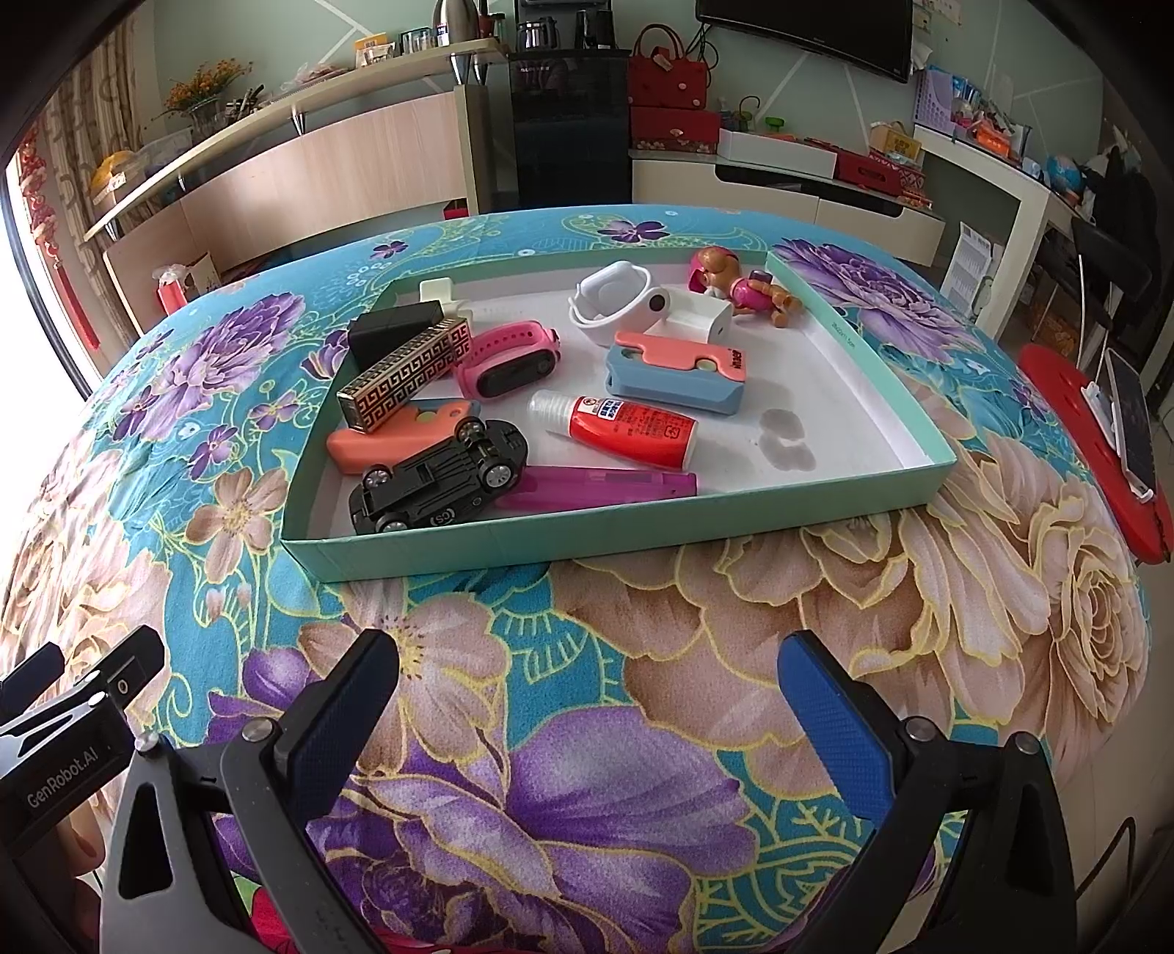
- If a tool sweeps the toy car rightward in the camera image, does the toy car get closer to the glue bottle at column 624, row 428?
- yes
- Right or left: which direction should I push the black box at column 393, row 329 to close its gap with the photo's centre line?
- right
